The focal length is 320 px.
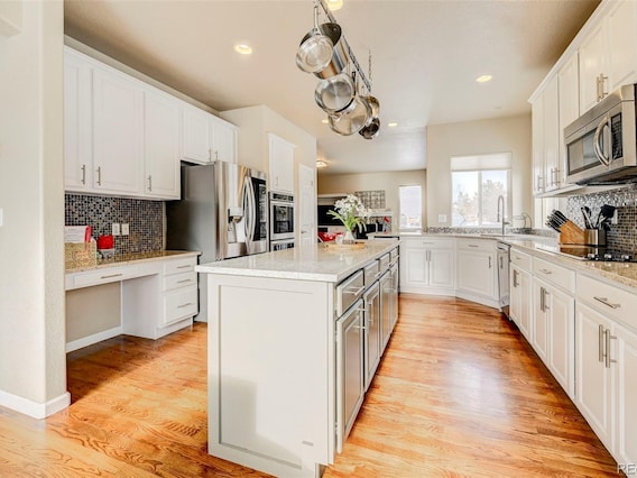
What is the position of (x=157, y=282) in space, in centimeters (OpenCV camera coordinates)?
(-149, 40, 304)

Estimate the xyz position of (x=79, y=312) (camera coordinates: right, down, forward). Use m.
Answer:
(-2.10, 0.65, 2.90)

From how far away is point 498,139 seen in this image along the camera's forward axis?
4.70 metres

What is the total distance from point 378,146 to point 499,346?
4.79m

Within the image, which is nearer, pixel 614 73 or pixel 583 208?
pixel 614 73

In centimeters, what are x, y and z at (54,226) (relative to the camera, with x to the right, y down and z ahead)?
(-153, -7, 192)

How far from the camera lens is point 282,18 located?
7.91 feet

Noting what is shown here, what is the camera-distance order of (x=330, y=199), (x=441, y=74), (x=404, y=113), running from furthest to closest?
1. (x=330, y=199)
2. (x=404, y=113)
3. (x=441, y=74)

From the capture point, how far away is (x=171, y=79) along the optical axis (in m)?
3.52

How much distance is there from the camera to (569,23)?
2.40 meters

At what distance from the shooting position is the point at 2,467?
1.51 meters

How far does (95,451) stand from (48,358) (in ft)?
2.21

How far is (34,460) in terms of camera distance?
154 centimetres

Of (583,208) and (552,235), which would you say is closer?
(583,208)

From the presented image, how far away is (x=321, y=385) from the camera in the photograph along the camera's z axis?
53.2 inches

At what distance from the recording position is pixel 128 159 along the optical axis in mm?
2895

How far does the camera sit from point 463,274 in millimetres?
4458

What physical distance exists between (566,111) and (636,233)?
106cm

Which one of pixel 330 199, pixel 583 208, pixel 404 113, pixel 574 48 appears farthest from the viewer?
pixel 330 199

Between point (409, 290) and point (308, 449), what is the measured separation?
3859 mm

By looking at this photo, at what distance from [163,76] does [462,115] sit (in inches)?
154

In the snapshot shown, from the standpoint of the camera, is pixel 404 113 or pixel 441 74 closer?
pixel 441 74

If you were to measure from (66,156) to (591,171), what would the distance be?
11.8ft
